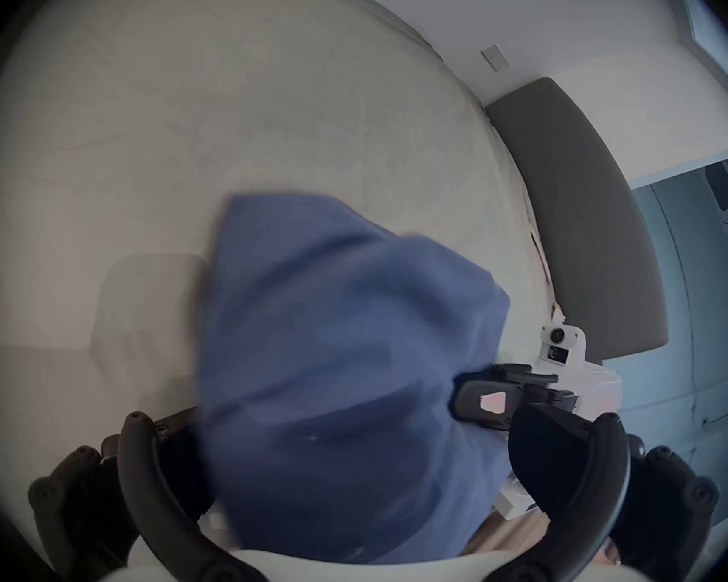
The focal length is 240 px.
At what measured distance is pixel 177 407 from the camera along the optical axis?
0.220ft

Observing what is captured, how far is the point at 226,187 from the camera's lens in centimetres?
9.9

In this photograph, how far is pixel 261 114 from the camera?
0.118m

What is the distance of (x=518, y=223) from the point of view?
52.8cm

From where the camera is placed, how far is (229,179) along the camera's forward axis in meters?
0.100

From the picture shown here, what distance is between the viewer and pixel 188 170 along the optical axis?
0.086 m

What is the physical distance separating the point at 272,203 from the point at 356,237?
0.044 metres

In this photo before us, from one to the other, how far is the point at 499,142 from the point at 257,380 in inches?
49.28

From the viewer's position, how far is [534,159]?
847mm

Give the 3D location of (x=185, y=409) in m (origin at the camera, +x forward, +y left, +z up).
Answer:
(0.067, 0.067, -0.044)

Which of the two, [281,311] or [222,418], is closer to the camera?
[222,418]

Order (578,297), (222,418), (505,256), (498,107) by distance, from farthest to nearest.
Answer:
(498,107), (578,297), (505,256), (222,418)

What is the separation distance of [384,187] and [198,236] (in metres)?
0.138

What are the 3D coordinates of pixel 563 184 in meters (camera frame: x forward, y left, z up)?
(0.743, -0.863, 0.467)

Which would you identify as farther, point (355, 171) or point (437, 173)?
point (437, 173)

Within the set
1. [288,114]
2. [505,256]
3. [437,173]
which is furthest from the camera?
[505,256]

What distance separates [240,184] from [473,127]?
684 mm

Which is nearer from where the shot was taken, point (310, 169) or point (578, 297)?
point (310, 169)

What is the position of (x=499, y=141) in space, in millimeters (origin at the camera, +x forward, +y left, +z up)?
(882, -637, 713)

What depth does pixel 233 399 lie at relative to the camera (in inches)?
2.81

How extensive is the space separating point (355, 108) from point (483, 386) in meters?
0.258

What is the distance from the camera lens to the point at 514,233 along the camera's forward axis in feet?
1.519

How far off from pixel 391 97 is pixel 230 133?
0.756ft
